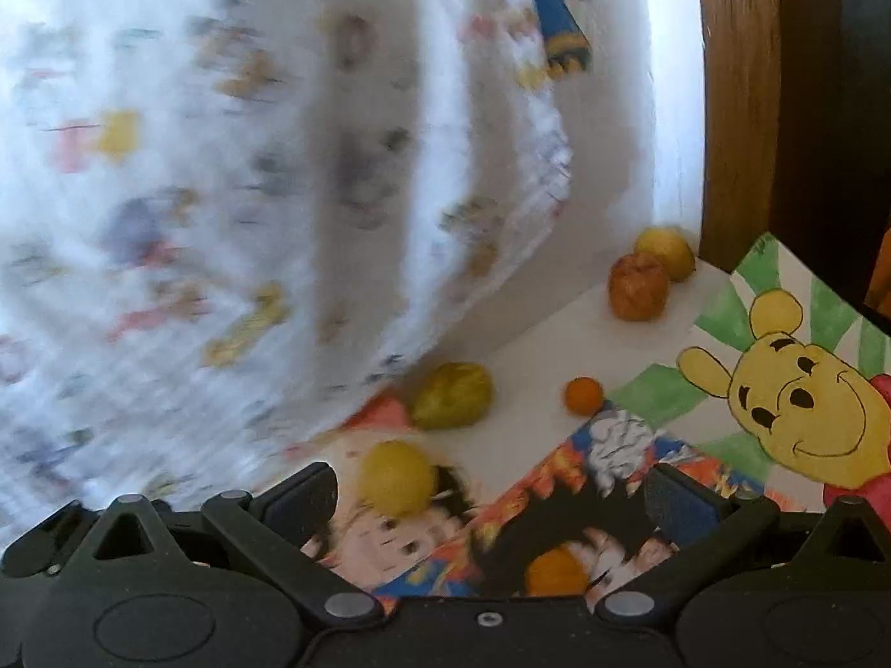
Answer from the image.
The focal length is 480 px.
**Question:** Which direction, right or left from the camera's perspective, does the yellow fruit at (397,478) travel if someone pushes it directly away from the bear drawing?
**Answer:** left

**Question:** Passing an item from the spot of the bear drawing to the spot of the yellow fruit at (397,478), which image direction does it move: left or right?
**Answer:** left

